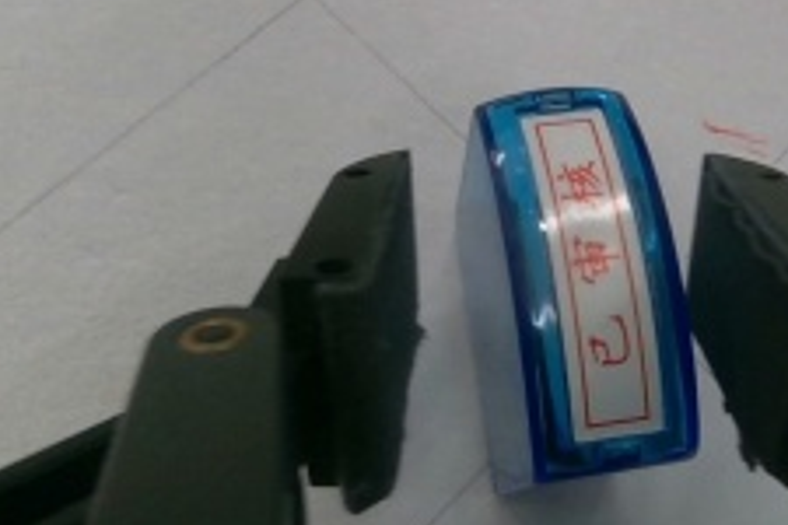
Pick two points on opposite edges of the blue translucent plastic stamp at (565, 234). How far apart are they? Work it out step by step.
True size: about 4.5 cm
Opposite edges: (543, 93), (602, 470)
Apparent size = sqrt((602 - 543)^2 + (470 - 93)^2) = 382 px
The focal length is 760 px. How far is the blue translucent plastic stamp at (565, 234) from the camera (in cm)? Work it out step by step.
Distance = focal length * true size / apparent size = 760 * 4.5 / 382 = 9.0 cm
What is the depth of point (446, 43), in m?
0.153
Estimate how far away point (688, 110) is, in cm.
15.3
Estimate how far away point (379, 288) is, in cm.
8.2
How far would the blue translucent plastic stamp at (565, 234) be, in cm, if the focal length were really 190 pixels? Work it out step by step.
Distance = focal length * true size / apparent size = 190 * 4.5 / 382 = 2.2 cm
